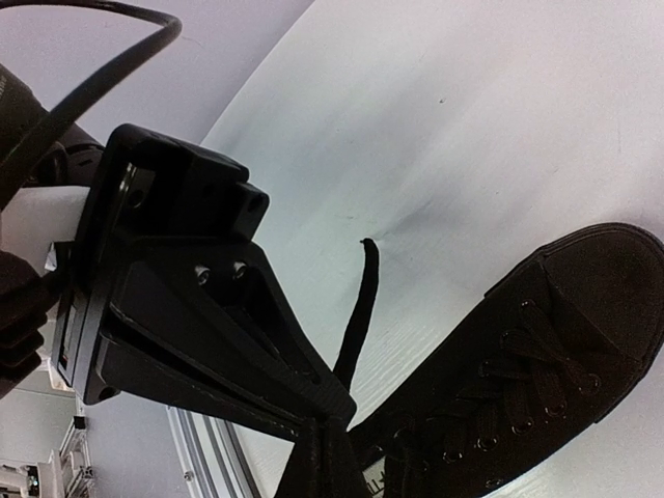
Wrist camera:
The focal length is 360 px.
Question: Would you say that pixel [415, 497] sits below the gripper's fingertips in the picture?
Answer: yes

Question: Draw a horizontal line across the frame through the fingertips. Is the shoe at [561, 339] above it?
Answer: yes

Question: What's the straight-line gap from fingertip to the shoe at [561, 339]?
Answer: 103 mm

